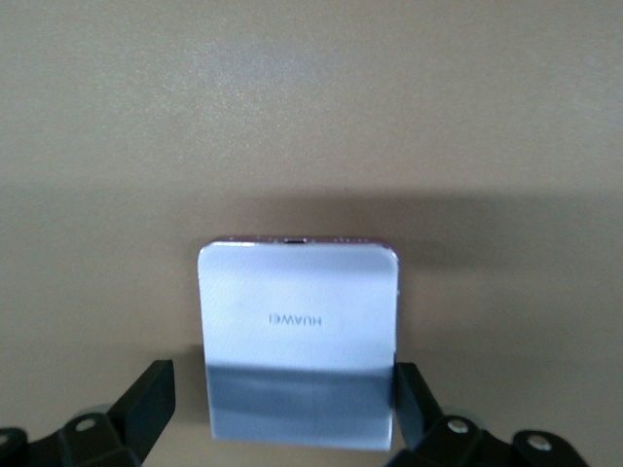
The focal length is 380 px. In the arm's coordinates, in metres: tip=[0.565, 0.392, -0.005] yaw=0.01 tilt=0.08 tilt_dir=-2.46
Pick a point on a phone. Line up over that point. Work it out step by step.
Phone: pixel (298, 342)
Going straight down, the gripper lands at: (289, 372)
Offset right in the image ≈ 0.007 m
Offset up in the image ≈ 0.024 m
Image right, in the arm's axes = (cos(yaw), sin(yaw)) = (cos(0.01), sin(0.01)) = (1.000, 0.010)
Image up, in the arm's axes = (-sin(yaw), cos(yaw)) = (-0.010, 1.000)
Move = offset right × image right + offset up × image up = 0.007 × (1.000, 0.010) + 0.024 × (-0.010, 1.000) = (0.007, 0.024) m
Goal = tip + move = (0.565, 0.392) + (0.007, 0.024) = (0.572, 0.416) m
Distance to move = √(0.007² + 0.024²) = 0.025 m
Already lined up (within 0.02 m)? 0.025 ≥ 0.02, so no
